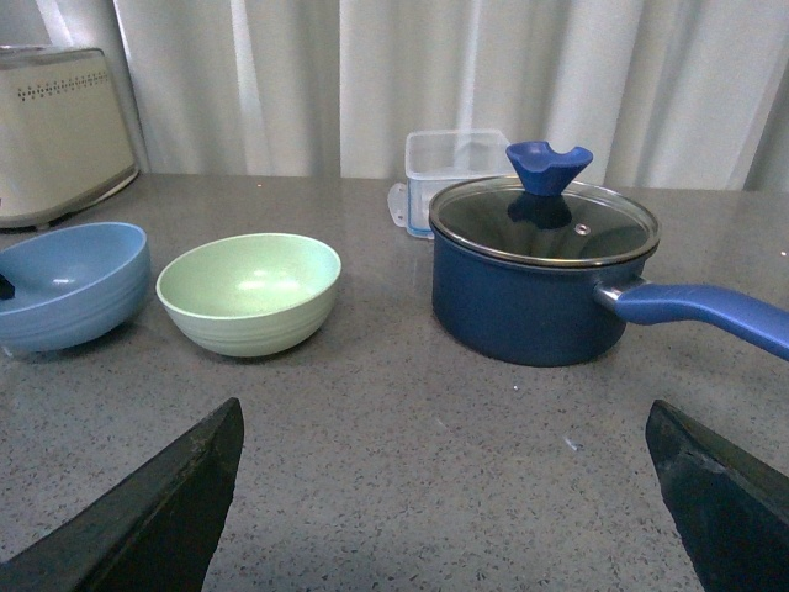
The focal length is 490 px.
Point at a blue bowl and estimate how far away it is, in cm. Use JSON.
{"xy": [80, 295], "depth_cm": 32.2}
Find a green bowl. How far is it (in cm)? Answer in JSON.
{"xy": [250, 295], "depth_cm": 41.8}
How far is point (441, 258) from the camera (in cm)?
36.7
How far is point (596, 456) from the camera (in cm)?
28.4
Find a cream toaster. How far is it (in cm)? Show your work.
Location: (67, 157)
Edge pixels: (69, 48), (69, 212)
Size in the image = 212 - 48 = 164 px
Actual size ~ 20.3 cm
Distance from the camera = focal length * actual size / size in the image = 490 * 20.3 / 164 = 60.7 cm
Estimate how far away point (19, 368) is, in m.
0.357
